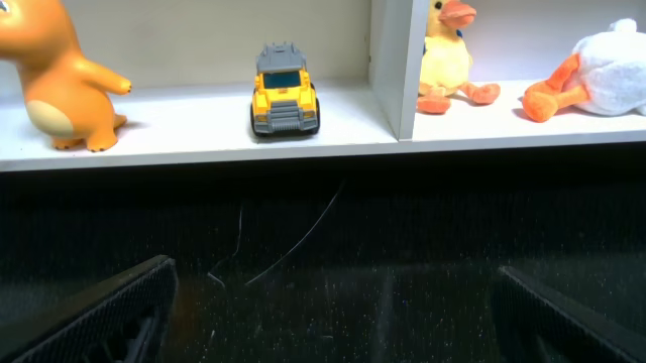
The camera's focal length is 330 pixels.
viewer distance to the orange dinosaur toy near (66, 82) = 263 mm
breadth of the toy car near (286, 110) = 52 mm
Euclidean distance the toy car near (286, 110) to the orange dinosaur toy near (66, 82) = 180 mm
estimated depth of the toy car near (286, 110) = 275 mm
